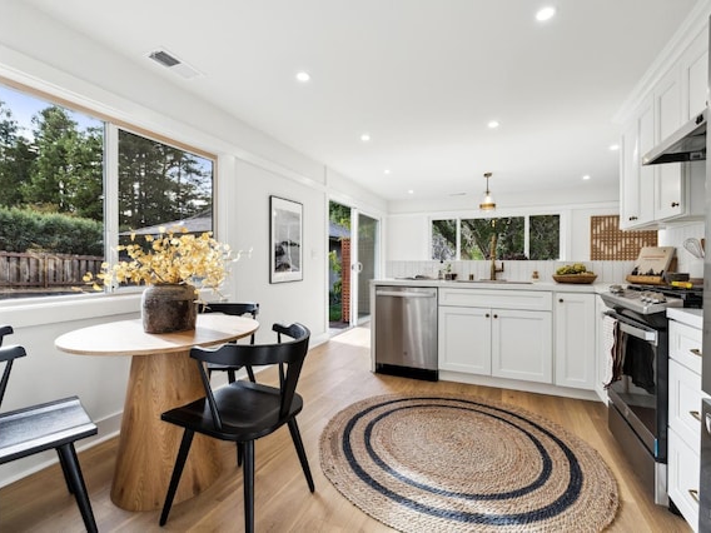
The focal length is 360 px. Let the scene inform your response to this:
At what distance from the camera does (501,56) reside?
7.80 feet

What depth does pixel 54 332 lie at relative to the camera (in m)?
2.04

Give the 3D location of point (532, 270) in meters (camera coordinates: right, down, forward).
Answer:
(2.27, 0.06, 4.64)

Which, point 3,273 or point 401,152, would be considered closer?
point 3,273

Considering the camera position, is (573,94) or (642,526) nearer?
(642,526)

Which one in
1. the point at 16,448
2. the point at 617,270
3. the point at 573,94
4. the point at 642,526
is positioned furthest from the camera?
the point at 617,270

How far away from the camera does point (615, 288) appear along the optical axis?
2487 millimetres

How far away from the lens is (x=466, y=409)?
2.73 meters

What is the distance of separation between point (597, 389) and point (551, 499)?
141 cm

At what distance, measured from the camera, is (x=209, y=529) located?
152cm

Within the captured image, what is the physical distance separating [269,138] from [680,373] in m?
3.74

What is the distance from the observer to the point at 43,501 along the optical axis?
1.69 meters

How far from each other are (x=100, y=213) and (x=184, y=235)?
3.08 feet

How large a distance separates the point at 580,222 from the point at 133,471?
721 cm

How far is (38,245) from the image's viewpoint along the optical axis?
2.06m

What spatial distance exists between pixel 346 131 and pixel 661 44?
249 centimetres

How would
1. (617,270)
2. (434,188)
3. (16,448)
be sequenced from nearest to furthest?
1. (16,448)
2. (617,270)
3. (434,188)

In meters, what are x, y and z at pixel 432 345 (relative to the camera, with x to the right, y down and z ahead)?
(0.72, 0.74, 3.37)

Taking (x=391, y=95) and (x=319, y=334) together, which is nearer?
(x=391, y=95)

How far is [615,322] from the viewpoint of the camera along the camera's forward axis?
2.14 meters

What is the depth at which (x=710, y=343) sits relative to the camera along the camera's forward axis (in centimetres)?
90

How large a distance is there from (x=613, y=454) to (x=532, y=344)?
1027mm

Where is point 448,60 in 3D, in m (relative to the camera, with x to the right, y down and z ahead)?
(0.62, -1.38, 2.43)
